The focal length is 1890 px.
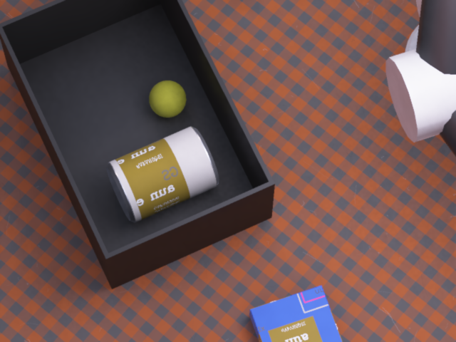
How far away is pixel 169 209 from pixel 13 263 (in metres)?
0.19

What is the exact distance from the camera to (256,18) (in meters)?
2.23

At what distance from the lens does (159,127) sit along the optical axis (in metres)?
2.19

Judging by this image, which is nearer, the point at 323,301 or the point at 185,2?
the point at 323,301

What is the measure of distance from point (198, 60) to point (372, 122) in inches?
8.58

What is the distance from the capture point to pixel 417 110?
1929mm

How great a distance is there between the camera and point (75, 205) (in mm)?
2117

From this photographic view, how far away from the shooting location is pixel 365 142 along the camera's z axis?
7.165 feet

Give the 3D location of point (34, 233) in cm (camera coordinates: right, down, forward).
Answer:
(-22.0, 7.1, 214.5)

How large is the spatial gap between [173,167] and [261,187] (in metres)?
0.11

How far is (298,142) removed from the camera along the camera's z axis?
218.4 cm

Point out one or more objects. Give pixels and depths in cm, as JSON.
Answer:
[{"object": "can", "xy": [162, 174], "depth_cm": 209.0}]

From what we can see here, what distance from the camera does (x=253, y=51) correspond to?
2221 millimetres

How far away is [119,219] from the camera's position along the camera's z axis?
2148mm

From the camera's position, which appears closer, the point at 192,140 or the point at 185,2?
the point at 192,140

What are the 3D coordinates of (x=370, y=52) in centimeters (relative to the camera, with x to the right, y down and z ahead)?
(16.7, -14.0, 222.1)

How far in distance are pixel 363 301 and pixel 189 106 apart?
305 millimetres
